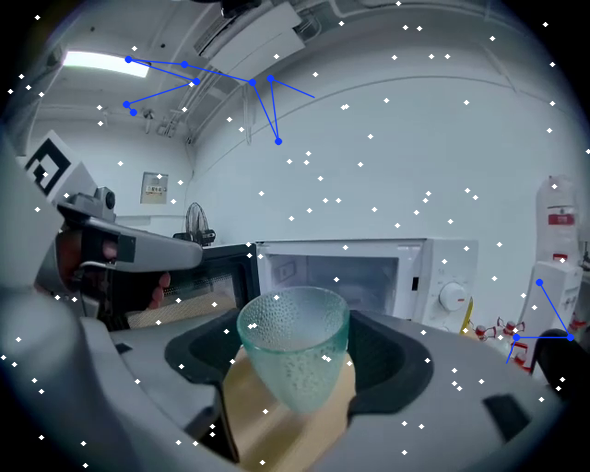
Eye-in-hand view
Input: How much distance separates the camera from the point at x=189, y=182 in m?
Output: 2.2 m.
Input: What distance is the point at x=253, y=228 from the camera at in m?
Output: 1.3 m.
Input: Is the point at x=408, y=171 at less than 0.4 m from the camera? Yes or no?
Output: No.
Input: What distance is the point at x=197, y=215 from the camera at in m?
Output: 1.3 m.
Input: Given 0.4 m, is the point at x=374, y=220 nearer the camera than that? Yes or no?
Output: No.
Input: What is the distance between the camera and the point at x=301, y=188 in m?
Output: 1.0 m.
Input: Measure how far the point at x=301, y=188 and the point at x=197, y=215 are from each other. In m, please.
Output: 1.1 m.
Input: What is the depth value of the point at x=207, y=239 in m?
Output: 1.4 m.
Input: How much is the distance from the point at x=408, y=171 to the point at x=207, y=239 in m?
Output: 1.9 m.
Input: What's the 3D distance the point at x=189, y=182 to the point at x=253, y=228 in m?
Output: 2.1 m.
